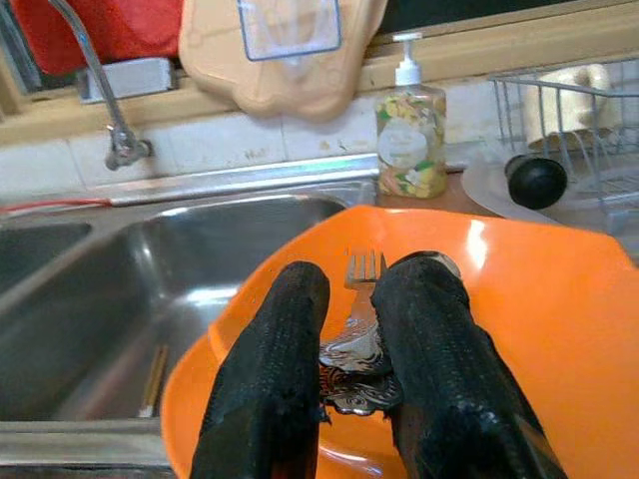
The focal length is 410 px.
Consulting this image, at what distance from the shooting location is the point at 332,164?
0.60m

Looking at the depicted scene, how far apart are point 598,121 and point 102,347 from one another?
0.63 m

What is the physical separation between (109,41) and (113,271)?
369 mm

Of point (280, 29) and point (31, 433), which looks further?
point (280, 29)

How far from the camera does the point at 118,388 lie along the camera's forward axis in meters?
0.48

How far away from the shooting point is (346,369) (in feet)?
0.29

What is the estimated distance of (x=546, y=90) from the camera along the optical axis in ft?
1.43

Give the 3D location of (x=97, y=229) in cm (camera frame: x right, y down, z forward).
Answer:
(-31.4, -0.9, 57.2)

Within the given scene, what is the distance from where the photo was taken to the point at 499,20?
1.839ft

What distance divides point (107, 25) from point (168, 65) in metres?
0.11

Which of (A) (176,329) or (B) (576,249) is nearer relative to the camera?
(B) (576,249)

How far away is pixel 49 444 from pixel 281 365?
0.23 meters

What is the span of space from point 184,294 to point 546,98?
0.54 m

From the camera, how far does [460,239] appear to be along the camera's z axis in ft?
0.84

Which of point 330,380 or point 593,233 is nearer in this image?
point 330,380

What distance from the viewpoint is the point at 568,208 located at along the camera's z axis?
0.35 meters

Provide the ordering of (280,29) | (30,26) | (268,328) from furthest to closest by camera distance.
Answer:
(30,26)
(280,29)
(268,328)

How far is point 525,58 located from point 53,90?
77.1 centimetres

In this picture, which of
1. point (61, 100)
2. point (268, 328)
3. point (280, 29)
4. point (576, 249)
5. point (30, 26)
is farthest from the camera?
point (61, 100)

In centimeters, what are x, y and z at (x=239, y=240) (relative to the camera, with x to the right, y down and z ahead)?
(-11.5, 0.9, 58.4)

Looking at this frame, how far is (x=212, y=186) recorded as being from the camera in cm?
62.2

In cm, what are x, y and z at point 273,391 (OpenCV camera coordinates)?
(-0.7, 2.4, 6.1)

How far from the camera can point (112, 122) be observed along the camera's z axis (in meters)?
0.65
